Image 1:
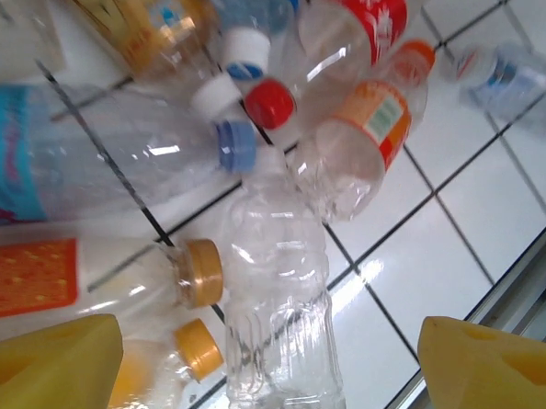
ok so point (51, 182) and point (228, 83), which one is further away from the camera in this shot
point (228, 83)
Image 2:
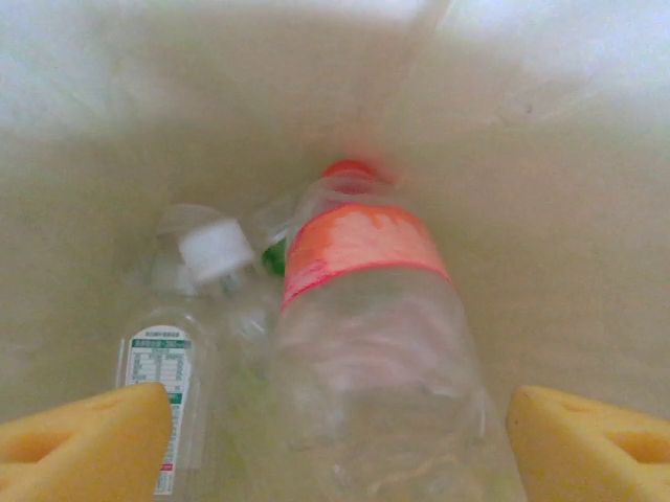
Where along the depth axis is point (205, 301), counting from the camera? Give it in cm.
21.7 centimeters
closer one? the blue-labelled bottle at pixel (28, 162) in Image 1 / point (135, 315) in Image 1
the blue-labelled bottle at pixel (28, 162) in Image 1
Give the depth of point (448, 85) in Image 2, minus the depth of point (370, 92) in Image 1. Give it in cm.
-11.1 centimeters
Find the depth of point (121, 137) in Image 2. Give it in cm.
15.6 centimeters
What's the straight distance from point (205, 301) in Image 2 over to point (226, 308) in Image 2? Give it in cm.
1.6 centimeters
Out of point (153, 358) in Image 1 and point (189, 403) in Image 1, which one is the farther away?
point (189, 403) in Image 1
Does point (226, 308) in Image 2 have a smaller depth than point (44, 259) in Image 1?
no
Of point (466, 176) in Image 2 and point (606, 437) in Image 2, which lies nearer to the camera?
point (606, 437) in Image 2
